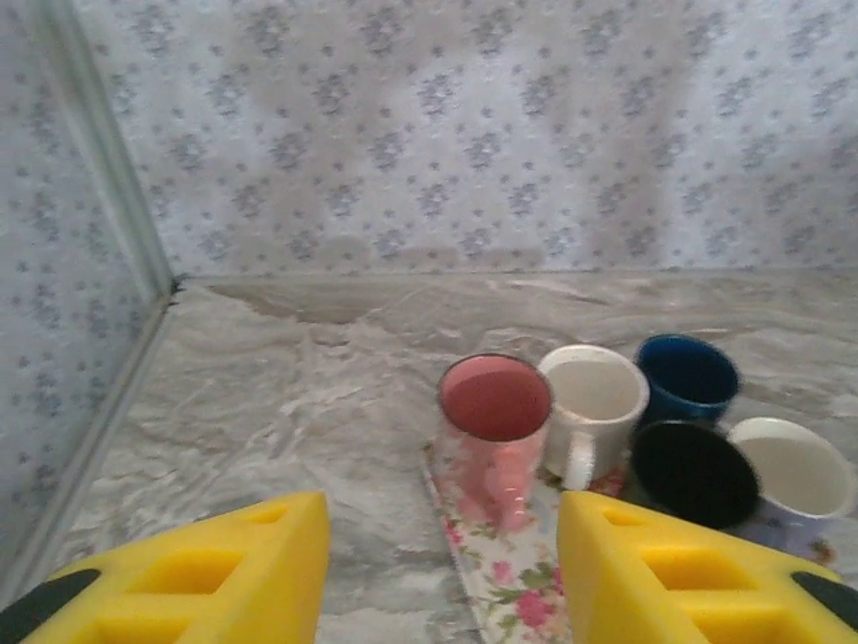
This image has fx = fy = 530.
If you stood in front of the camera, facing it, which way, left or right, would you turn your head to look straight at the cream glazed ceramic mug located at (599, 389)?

left

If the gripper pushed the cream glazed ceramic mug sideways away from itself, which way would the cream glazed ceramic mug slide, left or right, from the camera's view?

right

